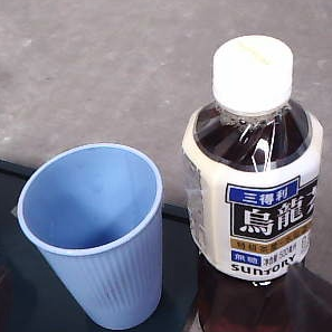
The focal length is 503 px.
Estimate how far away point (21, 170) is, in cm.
45.4
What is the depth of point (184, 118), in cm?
48.4
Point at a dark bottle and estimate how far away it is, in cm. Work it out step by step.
Location: (253, 219)
Opposite edges: (187, 191), (314, 206)
Size in the image = √((314 - 187)² + (206 - 191)²) = 128 px
Physical size ≈ 5.6 cm
Distance = focal length · physical size / size in the image = 503 · 5.6 / 128 = 22.0 cm
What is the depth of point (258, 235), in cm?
22.2
